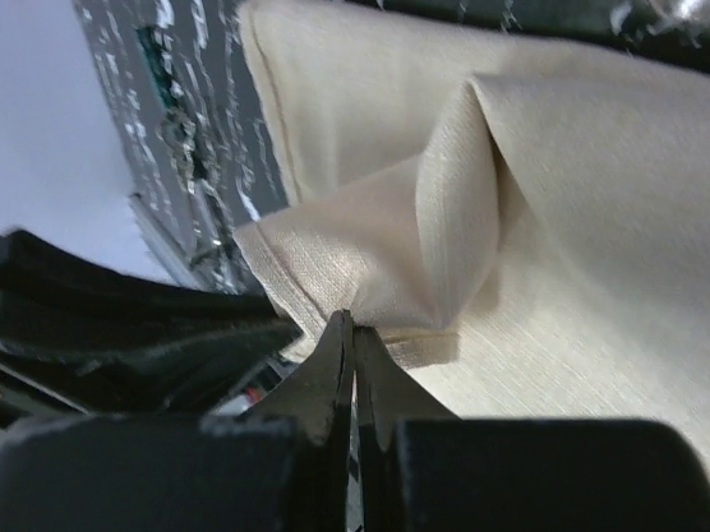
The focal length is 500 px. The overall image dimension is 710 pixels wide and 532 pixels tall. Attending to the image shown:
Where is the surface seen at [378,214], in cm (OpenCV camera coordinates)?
(0.8, -1.7, 16.8)

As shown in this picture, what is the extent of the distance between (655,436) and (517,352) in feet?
0.513

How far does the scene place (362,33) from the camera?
0.554 feet

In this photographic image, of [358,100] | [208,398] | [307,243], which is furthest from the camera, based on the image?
[208,398]

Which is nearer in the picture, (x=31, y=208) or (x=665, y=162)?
(x=665, y=162)

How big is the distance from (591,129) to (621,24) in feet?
0.081

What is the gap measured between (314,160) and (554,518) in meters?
0.215

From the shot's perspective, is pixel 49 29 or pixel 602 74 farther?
pixel 49 29

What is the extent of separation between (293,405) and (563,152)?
0.081 meters

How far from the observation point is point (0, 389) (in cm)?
16.8

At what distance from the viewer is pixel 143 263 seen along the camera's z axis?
78.6cm

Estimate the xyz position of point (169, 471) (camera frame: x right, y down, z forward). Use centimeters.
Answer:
(-1.2, 1.3, 3.2)

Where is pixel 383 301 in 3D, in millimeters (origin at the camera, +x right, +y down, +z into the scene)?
(8, 10, 144)

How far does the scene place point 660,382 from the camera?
0.448 ft

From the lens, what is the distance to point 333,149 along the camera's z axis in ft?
0.715

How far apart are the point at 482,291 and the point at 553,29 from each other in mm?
90

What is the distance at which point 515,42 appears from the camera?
0.125 meters

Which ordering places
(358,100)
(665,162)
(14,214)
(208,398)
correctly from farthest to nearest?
(14,214), (208,398), (358,100), (665,162)

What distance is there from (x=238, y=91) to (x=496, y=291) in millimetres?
184

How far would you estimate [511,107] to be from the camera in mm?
116

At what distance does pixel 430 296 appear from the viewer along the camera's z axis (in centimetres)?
15.2

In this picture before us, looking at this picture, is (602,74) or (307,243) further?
(307,243)

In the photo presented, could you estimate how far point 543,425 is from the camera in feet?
0.111
